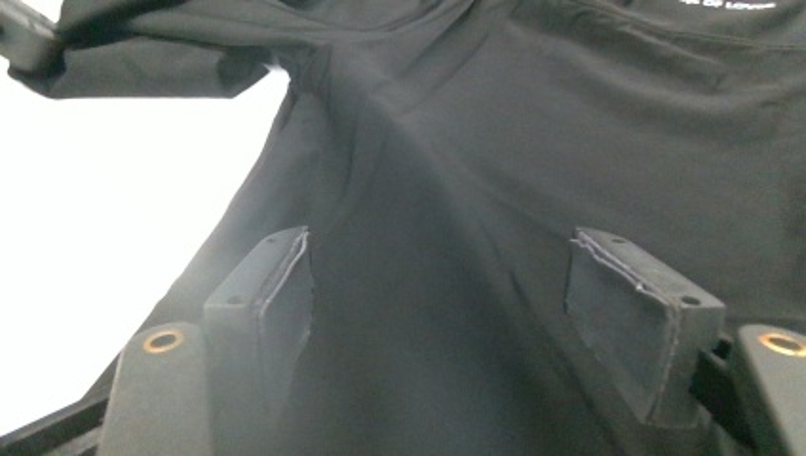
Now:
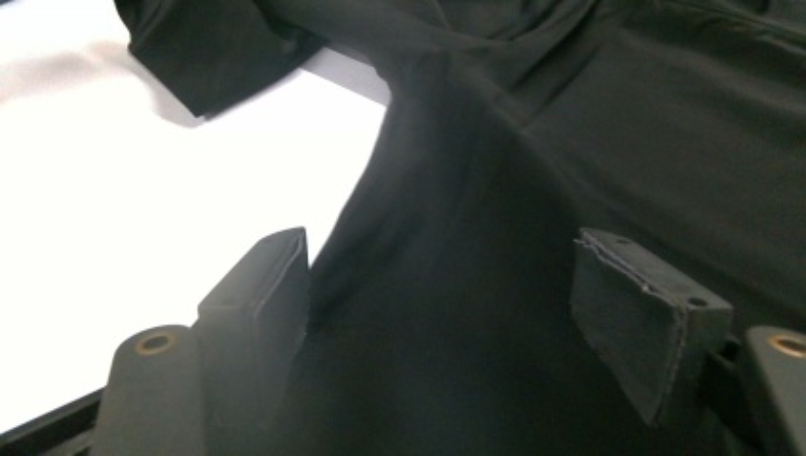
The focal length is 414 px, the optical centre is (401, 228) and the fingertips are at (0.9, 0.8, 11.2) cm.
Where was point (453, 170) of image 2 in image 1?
[337, 158]
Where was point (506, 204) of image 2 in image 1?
[386, 189]
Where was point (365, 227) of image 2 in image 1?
[253, 214]
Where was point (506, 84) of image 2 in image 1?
[390, 72]
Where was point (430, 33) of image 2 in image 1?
[314, 26]
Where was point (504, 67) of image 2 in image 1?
[389, 56]
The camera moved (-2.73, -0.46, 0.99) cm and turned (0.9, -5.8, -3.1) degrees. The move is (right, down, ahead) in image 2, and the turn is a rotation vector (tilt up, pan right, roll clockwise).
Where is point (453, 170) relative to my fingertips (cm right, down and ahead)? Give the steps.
Same point in image 1: (337, 158)
Lens distortion: small
Corrected for the turn = (337, 158) rotated by (-0.9, 5.8, 3.1) degrees = (383, 163)
Disparity in x = 383 - 453 = -70 px
Pixels from centre = 383 - 401 = -18 px
Depth = (focal length * move right - pixels from centre * move ahead) / disparity = (414 * (-2.73) - (-18) * 0.99) / (-70) = (-1130.22 - (-17.82)) / (-70) = -1112.4 / (-70) = 15.9 cm
Right of the camera = (x - centre x) * depth / focal length = (453 - 401) * 15.9 / 414 = 2.0 cm
Down from the camera = (y - centre y) * depth / focal length = (170 - 228) * 15.9 / 414 = -2.2 cm
From the fingertips = (right, down, depth) - fingertips = (2.0, -2.2, 15.9) - (0.9, 0.8, 11.2) = (1.1, -3.0, 4.7) cm
If I closed now, would that point be between the fingertips? no
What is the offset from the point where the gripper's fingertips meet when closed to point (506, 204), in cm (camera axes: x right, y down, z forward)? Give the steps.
Same point in image 1: (386, 189)
Lens distortion: small
Corrected for the turn = (386, 189) rotated by (-0.9, 5.8, 3.1) degrees = (430, 196)
Disparity in x = 430 - 506 = -76 px
Pixels from centre = 430 - 401 = 29 px
Depth = (focal length * move right - pixels from centre * move ahead) / disparity = (414 * (-2.73) - 29 * 0.99) / (-76) = (-1130.22 - 28.71) / (-76) = -1158.93 / (-76) = 15.2 cm
Right of the camera = (x - centre x) * depth / focal length = (506 - 401) * 15.2 / 414 = 3.9 cm
Down from the camera = (y - centre y) * depth / focal length = (204 - 228) * 15.2 / 414 = -0.9 cm
From the fingertips = (right, down, depth) - fingertips = (3.9, -0.9, 15.2) - (0.9, 0.8, 11.2) = (3.0, -1.7, 4.0) cm
If I closed now, would that point be between the fingertips? no
